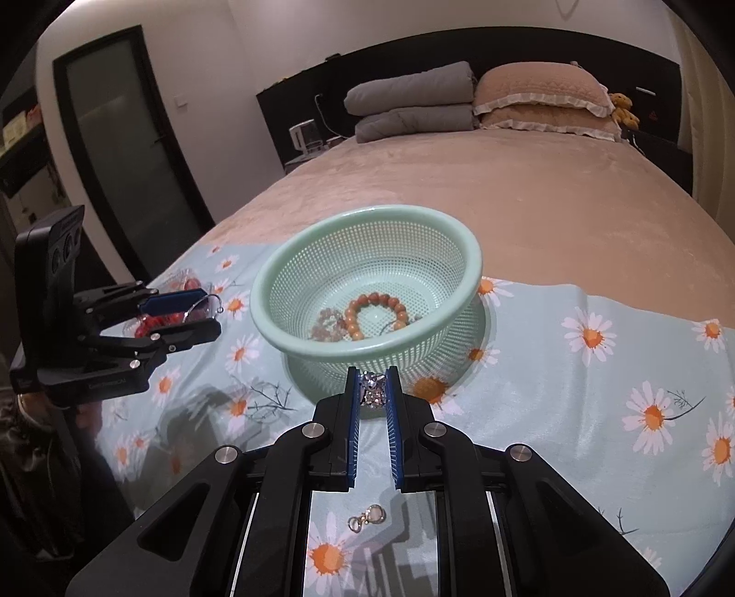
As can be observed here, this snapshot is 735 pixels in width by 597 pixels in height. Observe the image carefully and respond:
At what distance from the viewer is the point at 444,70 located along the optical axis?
2.997ft

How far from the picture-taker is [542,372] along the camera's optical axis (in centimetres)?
19.2

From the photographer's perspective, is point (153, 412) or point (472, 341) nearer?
point (472, 341)

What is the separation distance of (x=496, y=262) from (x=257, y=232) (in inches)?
20.33

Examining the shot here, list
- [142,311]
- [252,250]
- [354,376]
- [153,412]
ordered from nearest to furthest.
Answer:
[354,376] < [142,311] < [153,412] < [252,250]

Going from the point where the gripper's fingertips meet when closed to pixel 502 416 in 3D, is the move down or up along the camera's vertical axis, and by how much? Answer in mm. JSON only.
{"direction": "down", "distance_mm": 46}

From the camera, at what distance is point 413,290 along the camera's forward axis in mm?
309

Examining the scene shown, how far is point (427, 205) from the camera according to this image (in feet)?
1.507

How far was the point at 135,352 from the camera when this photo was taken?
0.420 ft

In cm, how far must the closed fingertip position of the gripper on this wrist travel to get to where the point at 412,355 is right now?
9.1

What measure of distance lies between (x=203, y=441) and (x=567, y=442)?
1.029 ft

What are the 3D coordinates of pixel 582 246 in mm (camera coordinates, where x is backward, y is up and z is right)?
(-283, 77, 281)

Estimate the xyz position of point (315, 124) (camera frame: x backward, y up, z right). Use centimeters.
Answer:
(-167.8, 128.0, -35.6)

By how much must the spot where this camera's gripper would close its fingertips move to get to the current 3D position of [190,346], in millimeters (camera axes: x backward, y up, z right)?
(-34, 9, -119)

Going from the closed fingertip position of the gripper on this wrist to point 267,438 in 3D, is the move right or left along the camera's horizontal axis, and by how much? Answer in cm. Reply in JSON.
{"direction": "left", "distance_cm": 8.7}

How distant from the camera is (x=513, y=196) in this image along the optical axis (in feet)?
1.384

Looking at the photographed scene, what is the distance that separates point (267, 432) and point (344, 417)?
17.5 cm

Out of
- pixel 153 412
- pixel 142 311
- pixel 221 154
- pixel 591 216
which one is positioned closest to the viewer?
pixel 142 311

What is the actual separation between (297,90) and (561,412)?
227.0cm

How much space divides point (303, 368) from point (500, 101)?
1.299 m

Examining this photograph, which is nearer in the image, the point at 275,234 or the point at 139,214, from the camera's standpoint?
the point at 275,234

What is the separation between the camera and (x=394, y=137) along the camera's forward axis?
3.834ft

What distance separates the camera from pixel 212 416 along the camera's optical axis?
0.243 meters

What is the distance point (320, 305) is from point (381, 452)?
7.29 inches

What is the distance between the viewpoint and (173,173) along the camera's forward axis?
1.373 m

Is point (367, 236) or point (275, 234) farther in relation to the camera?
point (275, 234)

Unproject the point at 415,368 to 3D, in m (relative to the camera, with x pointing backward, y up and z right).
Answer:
(-0.238, -0.054, 0.042)
